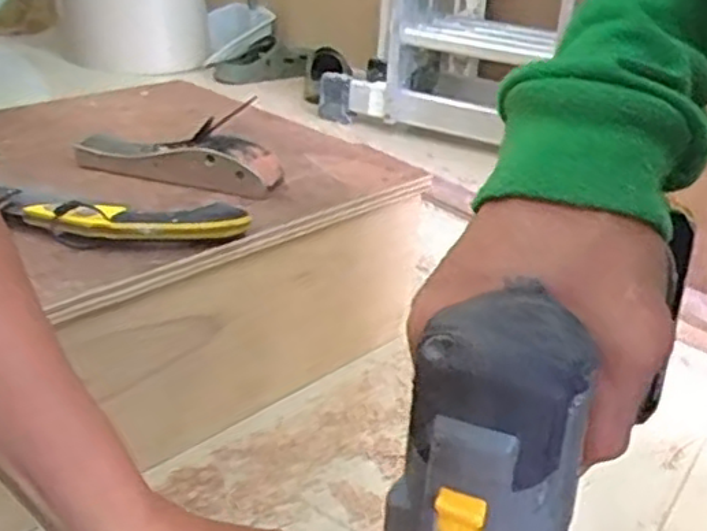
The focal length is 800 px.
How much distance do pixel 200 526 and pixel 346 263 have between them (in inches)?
18.48

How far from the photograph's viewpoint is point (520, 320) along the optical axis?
0.728ft

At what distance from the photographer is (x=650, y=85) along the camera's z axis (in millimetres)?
266

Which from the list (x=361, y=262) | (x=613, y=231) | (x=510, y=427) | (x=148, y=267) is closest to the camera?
(x=510, y=427)

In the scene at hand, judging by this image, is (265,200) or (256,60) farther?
(256,60)

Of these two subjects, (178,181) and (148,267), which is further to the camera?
(178,181)

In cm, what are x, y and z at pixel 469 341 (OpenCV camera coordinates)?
(3.2, 2.1, 21.6)

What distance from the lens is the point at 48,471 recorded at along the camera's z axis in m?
0.347

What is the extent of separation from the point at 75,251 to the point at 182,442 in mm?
204

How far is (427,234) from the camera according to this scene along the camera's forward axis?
3.891 feet

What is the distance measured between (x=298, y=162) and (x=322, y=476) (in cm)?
33.5

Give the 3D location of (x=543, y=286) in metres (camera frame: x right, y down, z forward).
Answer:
(0.061, 0.007, 0.251)

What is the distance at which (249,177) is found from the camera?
767 mm

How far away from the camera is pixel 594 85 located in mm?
265

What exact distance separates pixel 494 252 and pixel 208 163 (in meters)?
0.552

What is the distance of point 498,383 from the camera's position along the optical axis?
0.683 ft

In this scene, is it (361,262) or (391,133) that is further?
(391,133)

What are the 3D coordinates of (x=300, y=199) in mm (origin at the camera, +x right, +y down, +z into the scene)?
(-52, -65, 781)

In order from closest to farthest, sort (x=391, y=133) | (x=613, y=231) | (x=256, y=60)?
(x=613, y=231), (x=391, y=133), (x=256, y=60)

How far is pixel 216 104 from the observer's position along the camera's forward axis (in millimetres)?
1035

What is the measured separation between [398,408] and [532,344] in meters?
0.616

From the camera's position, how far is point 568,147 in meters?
0.264

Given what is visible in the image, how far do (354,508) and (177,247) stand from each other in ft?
0.884
